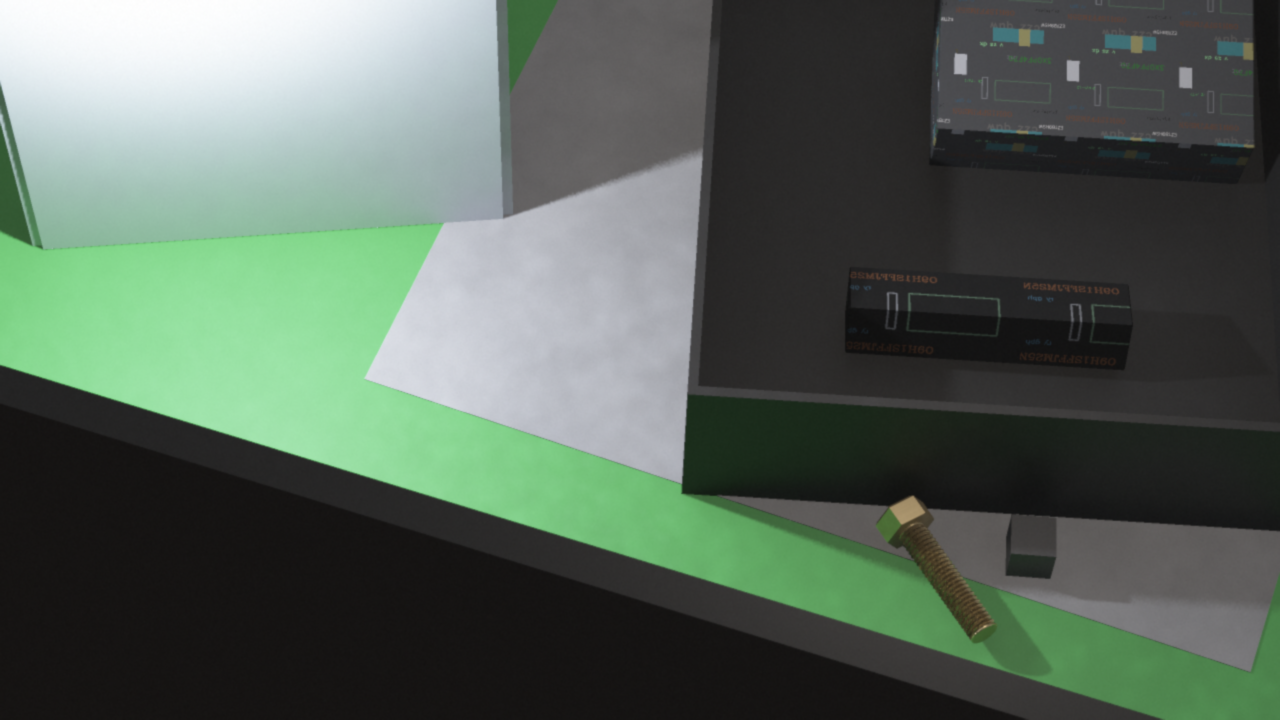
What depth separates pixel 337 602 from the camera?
1.46 m

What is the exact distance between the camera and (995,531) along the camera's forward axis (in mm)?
1924

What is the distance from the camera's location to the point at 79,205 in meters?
2.00

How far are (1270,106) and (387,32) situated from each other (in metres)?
0.63

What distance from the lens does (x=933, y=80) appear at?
82.35 inches

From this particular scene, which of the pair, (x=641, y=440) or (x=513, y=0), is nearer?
(x=641, y=440)

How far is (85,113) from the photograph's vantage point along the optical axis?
6.284ft

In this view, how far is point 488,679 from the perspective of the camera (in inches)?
58.03

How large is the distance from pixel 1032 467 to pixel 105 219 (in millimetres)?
644

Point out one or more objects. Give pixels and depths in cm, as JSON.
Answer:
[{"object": "bolt", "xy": [935, 565], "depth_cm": 188.3}, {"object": "cube", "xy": [1031, 546], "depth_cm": 188.5}]

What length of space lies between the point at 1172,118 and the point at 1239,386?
191 millimetres

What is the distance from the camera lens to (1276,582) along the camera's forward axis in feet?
6.26

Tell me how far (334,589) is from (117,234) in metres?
0.64

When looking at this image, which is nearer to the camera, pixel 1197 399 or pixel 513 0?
pixel 1197 399

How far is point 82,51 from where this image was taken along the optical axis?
1864mm

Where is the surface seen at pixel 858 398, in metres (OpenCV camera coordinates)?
(0.135, 0.024, 1.837)

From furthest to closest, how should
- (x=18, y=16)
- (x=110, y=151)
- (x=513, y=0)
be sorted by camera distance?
(x=513, y=0), (x=110, y=151), (x=18, y=16)

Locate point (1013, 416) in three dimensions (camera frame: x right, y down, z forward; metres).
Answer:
(0.230, 0.035, 1.834)
